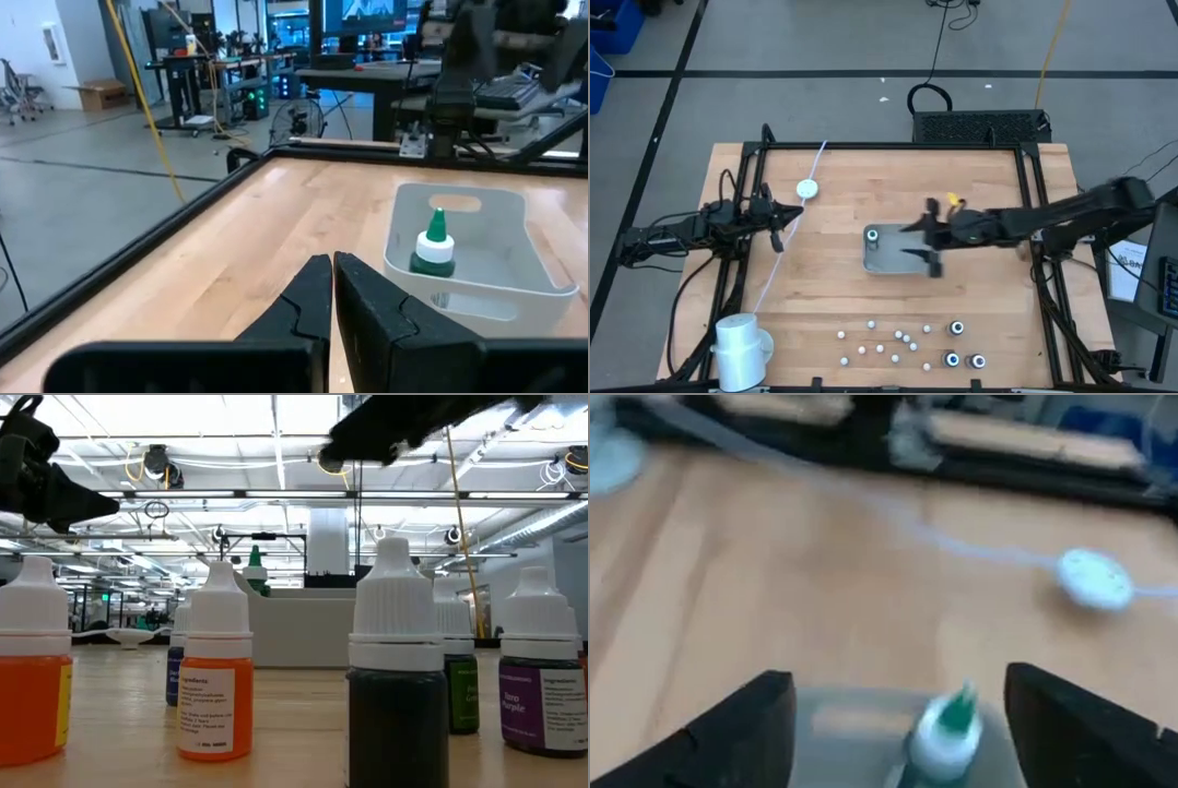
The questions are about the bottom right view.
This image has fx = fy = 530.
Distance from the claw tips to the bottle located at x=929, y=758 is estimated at 13.7 cm.
